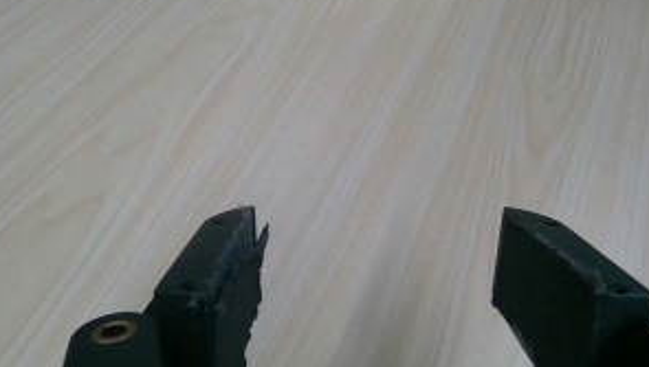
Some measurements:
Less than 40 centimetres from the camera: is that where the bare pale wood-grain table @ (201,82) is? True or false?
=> true
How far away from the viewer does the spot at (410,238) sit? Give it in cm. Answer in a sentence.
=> In camera coordinates, the spot at (410,238) has a depth of 19.1 centimetres.
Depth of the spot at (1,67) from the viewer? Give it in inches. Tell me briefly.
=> The depth of the spot at (1,67) is 10.0 inches.
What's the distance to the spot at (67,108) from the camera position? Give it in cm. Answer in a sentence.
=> The camera is separated from the spot at (67,108) by 23.7 centimetres.
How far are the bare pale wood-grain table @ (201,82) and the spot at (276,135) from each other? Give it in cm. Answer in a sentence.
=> The vector from the bare pale wood-grain table @ (201,82) to the spot at (276,135) has a length of 5.3 centimetres.
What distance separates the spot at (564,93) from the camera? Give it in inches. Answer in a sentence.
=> Relative to the camera, the spot at (564,93) sits at a depth of 9.4 inches.
